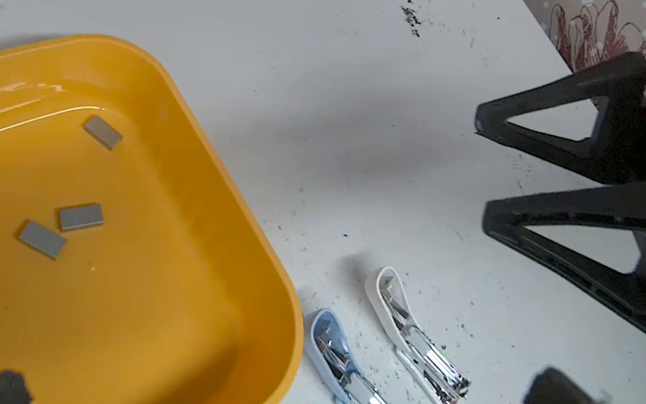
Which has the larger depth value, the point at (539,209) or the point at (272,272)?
point at (272,272)
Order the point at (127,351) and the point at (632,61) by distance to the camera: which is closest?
point at (632,61)
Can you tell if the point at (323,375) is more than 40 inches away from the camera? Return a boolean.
False
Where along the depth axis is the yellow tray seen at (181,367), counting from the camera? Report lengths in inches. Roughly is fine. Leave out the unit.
13
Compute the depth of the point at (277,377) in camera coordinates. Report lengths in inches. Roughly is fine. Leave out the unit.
12
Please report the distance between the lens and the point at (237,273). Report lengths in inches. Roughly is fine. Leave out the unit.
14
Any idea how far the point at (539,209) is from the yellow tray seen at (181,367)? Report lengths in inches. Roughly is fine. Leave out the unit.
9
